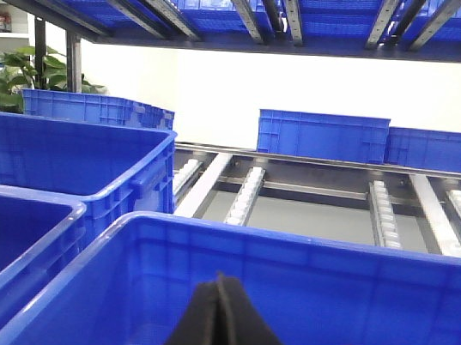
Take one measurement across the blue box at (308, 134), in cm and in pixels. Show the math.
Actual size ≈ 36.3 cm
Edge pixels: (258, 131), (385, 141)
Size in the image = √((385 - 258)² + (141 - 131)²) = 127 px
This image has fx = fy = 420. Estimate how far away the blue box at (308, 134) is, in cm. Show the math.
Distance = focal length × actual size / size in the image = 420 × 36.3 / 127 = 120.0 cm
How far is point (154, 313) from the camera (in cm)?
52.0
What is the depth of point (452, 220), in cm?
88.6
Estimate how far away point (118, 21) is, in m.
1.722
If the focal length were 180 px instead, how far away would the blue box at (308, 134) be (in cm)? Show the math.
Distance = focal length × actual size / size in the image = 180 × 36.3 / 127 = 51.4 cm
